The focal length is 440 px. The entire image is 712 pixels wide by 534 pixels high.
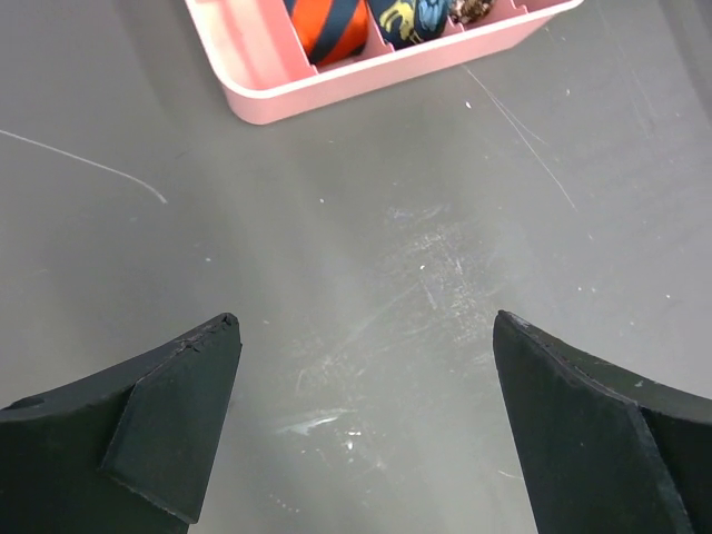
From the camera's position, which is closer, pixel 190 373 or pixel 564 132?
pixel 190 373

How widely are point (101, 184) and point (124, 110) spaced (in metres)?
0.061

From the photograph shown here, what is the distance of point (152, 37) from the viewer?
346mm

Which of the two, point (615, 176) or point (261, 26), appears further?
point (615, 176)

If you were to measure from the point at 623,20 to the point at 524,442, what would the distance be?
20.22 inches

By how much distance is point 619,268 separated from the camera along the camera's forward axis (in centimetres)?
44.4

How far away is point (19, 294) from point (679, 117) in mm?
646

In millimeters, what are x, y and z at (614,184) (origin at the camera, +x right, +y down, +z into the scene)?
(262, -87, 446)

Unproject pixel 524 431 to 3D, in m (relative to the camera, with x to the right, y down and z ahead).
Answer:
(0.045, 0.045, 0.119)

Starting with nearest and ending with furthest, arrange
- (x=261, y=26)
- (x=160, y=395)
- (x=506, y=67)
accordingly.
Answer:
1. (x=160, y=395)
2. (x=261, y=26)
3. (x=506, y=67)

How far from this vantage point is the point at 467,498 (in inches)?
15.62

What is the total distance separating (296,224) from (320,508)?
0.793 ft

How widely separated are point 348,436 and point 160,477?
29.7 cm

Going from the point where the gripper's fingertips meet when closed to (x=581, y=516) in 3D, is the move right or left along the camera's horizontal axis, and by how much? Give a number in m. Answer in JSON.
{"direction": "right", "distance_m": 0.044}

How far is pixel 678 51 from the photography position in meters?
0.472

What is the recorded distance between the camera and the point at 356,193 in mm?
381

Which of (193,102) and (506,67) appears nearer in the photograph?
(193,102)

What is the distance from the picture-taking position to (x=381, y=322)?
0.382 meters

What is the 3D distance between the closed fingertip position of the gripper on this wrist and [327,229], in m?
0.232

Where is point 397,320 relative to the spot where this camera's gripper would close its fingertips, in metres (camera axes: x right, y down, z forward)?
(0.031, 0.028, 0.237)

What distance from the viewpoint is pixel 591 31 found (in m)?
0.446

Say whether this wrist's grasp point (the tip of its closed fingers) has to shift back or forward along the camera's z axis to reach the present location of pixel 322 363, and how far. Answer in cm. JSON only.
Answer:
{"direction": "forward", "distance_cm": 22.0}

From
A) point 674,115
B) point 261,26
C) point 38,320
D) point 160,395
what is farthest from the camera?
point 674,115

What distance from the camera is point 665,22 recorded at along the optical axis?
46.9 cm

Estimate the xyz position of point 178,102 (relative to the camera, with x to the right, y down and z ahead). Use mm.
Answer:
(-148, -133, 348)

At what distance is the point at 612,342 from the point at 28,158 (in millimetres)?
543

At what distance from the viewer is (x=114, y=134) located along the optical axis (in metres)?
0.337
